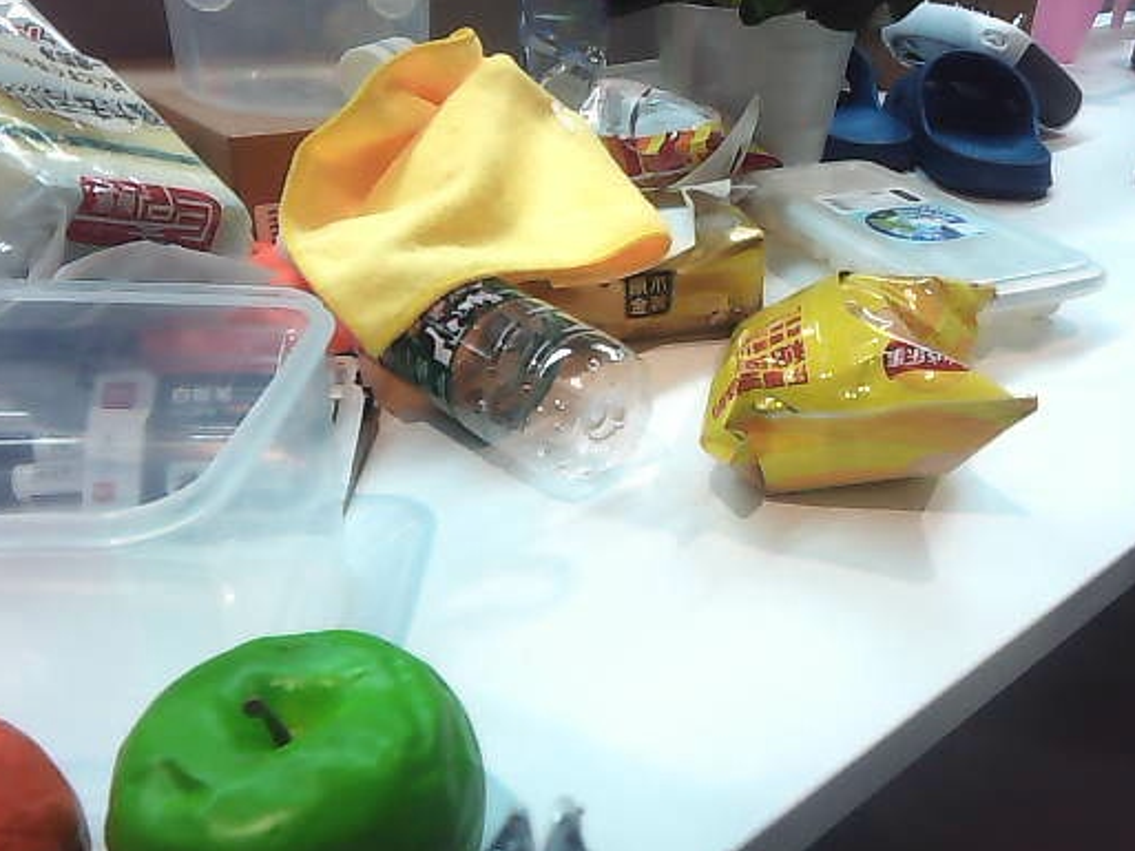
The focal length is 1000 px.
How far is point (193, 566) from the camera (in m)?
0.243
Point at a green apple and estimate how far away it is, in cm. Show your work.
Pixel: (293, 810)
Edge pixels: (109, 806), (485, 806)
Apparent size = 485 - 109 = 376 px
Actual size ≈ 7.6 cm
Distance = focal length * actual size / apparent size = 1000 * 7.6 / 376 = 20.2 cm
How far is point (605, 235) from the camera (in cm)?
49.1
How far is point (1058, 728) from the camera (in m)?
1.150
